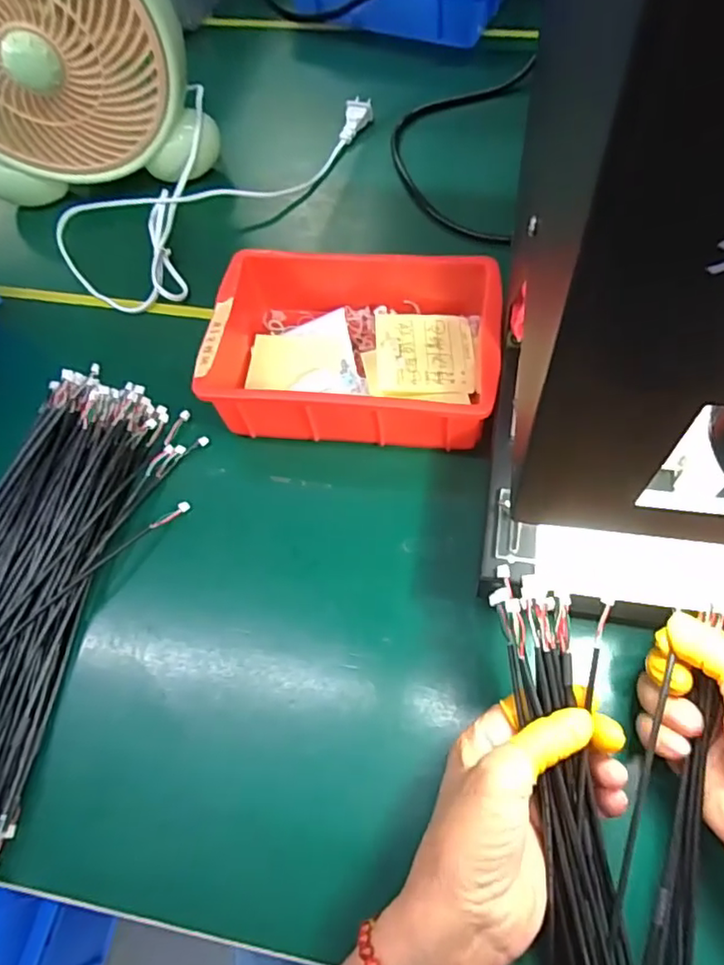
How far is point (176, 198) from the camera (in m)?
0.51
